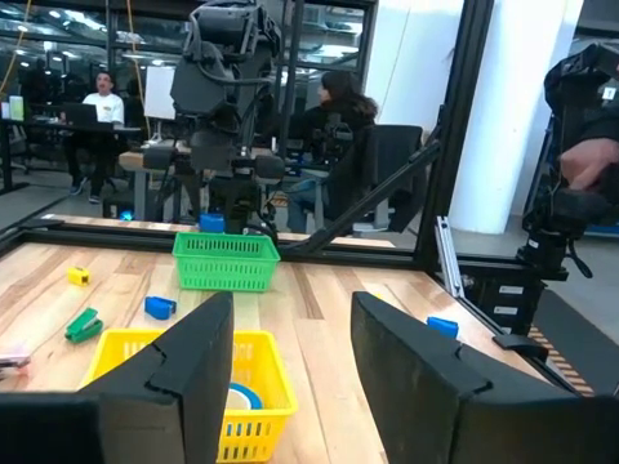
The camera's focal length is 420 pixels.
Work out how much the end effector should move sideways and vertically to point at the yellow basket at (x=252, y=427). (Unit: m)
Left: 0.014 m and down: 0.172 m.
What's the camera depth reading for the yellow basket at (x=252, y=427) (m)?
0.294 m.
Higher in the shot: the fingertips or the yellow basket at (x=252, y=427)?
The fingertips.
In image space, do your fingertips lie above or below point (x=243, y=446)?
Above.
